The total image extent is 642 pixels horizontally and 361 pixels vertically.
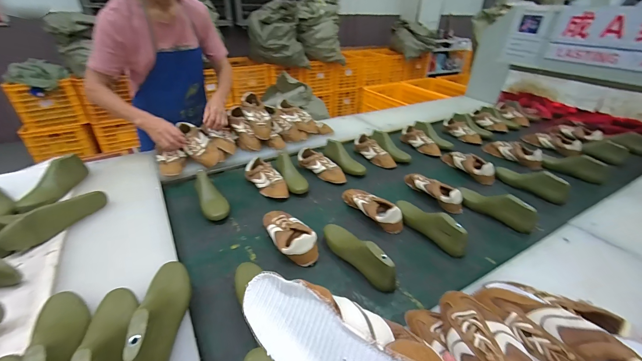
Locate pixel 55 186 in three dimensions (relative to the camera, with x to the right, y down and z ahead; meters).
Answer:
(-0.822, 0.020, 0.906)

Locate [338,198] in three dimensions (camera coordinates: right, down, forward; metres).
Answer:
(0.061, 0.063, 1.011)

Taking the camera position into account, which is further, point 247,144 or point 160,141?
point 247,144

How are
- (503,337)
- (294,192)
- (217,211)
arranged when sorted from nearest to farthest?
(503,337) < (217,211) < (294,192)

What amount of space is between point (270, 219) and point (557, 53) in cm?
175.4

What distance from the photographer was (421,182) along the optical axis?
1029mm

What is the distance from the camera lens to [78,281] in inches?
25.41

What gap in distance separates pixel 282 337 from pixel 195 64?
47.26 inches

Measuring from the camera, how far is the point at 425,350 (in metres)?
0.284

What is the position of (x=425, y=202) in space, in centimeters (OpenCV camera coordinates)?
(36.4, 7.7, 101.6)

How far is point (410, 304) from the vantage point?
2.153ft

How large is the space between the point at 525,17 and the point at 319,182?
5.272 feet

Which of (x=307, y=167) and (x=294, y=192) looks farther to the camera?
(x=307, y=167)

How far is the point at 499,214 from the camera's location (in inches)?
36.26

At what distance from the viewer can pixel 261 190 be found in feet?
3.340

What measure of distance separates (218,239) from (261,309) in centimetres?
54.0

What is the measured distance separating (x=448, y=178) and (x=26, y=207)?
4.611 ft

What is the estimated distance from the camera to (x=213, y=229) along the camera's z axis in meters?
0.862

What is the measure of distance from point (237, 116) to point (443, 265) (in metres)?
0.955

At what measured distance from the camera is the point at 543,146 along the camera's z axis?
1.454 m

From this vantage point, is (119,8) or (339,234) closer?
(339,234)

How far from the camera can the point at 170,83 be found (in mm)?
1175

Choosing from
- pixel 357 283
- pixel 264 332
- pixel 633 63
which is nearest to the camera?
pixel 264 332
